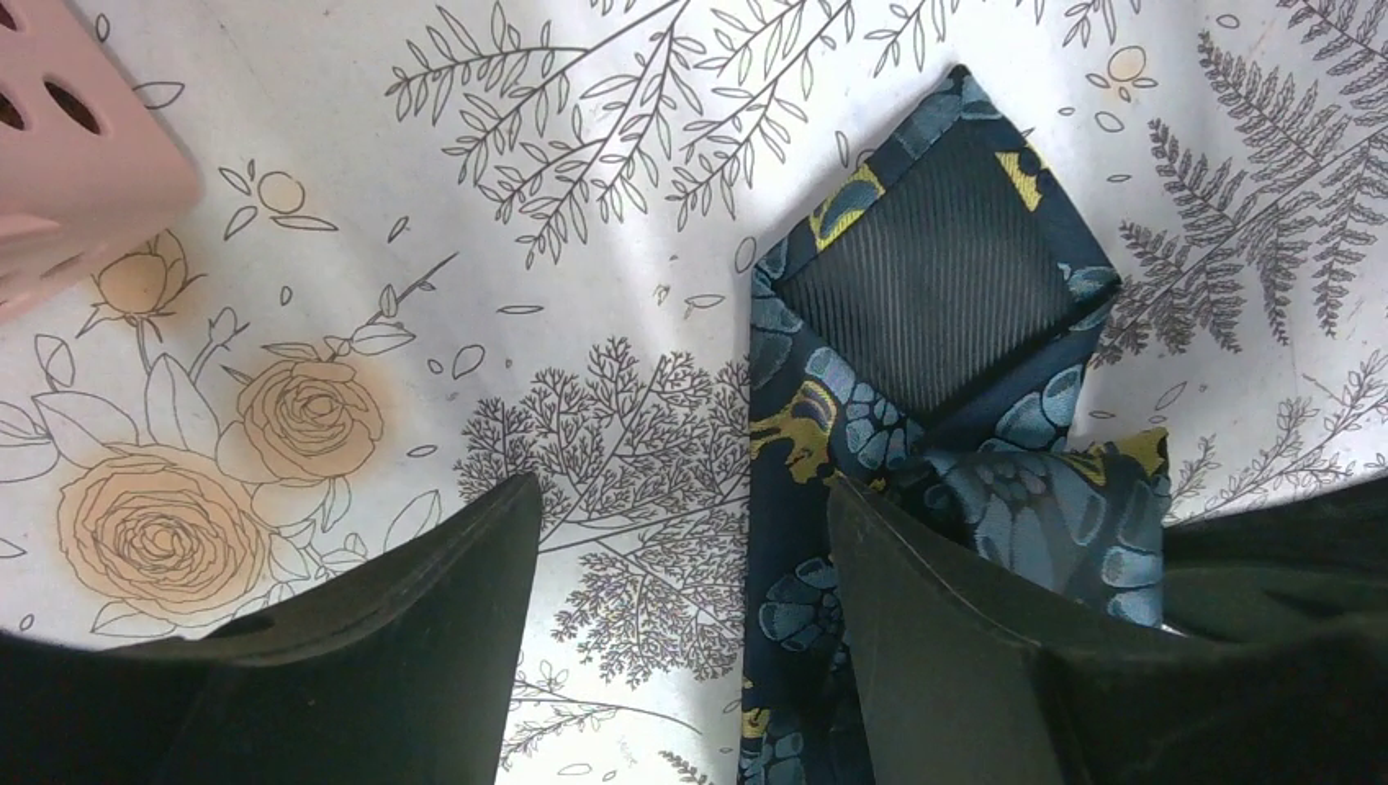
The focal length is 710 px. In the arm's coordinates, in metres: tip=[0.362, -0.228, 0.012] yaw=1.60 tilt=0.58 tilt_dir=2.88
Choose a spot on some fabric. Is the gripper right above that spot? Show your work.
Fabric: pixel (1058, 511)
Where the gripper would land: (681, 474)
Offset right in the image: about 0.070 m
Offset up in the image: about 0.001 m
Image right, in the arm's axes = (cos(yaw), sin(yaw)) = (cos(1.60), sin(1.60)) = (-0.029, 1.000)
Image up, in the arm's axes = (-sin(yaw), cos(yaw)) = (-1.000, -0.029)
Move = offset right * image right + offset up * image up = 0.070 * (-0.029, 1.000) + 0.001 * (-1.000, -0.029) = (-0.003, 0.070) m
Target = tip + move = (0.362, -0.228) + (-0.003, 0.070) = (0.359, -0.158) m
Distance to move = sqrt((-0.003)^2 + 0.070^2) = 0.070 m
Lined up (within 0.02 m)? 0.070 >= 0.02, so no
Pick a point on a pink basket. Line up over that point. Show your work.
Pink basket: pixel (99, 179)
Where the gripper would land: (681, 474)
Offset right in the image: about -0.084 m
Offset up in the image: about 0.064 m
Image right, in the arm's axes = (cos(yaw), sin(yaw)) = (cos(1.60), sin(1.60)) = (-0.029, 1.000)
Image up, in the arm's axes = (-sin(yaw), cos(yaw)) = (-1.000, -0.029)
Move = offset right * image right + offset up * image up = -0.084 * (-0.029, 1.000) + 0.064 * (-1.000, -0.029) = (-0.062, -0.086) m
Target = tip + move = (0.362, -0.228) + (-0.062, -0.086) = (0.300, -0.314) m
Distance to move = sqrt((-0.062)^2 + (-0.086)^2) = 0.106 m
Lined up before moving (within 0.02 m)? 0.106 >= 0.02, so no
